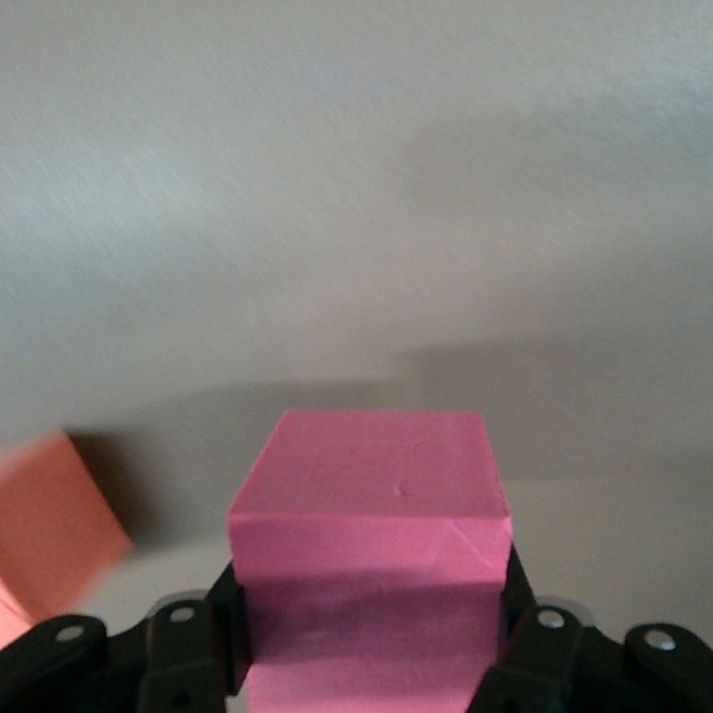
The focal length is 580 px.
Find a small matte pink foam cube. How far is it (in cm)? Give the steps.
Position in the image: (370, 520)
Edge pixels: (235, 561), (505, 561)
Size in the image = 505 - 235 = 270 px
Actual size ~ 5.8 cm
Distance from the camera = focal length * actual size / size in the image = 580 * 5.8 / 270 = 12.5 cm
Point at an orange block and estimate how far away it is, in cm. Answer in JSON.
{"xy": [30, 534], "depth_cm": 21.0}
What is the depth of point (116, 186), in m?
0.21
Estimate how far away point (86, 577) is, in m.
0.23
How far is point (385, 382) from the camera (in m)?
0.24
